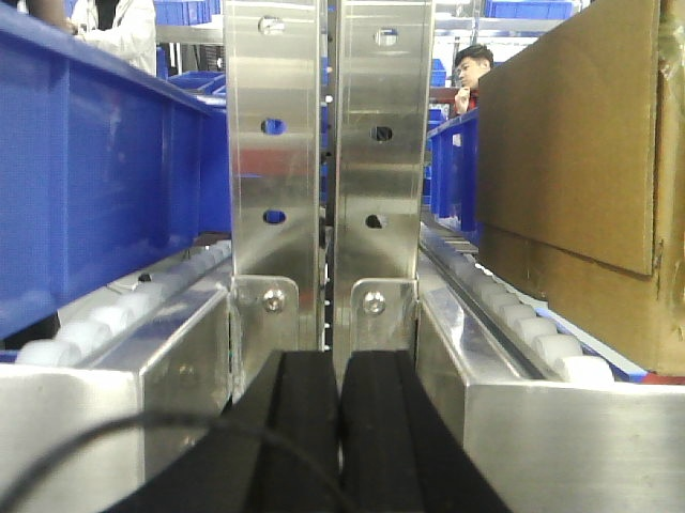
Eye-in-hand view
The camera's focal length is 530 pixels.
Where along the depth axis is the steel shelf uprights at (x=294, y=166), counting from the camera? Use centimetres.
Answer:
27.5
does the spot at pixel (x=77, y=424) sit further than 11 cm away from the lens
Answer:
Yes
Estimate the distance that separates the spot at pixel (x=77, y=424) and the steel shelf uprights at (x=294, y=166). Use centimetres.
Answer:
16.4
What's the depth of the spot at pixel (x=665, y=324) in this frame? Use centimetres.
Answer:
25.7
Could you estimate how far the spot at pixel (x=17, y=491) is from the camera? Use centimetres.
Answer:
14.8
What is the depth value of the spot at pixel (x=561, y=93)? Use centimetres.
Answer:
35.8
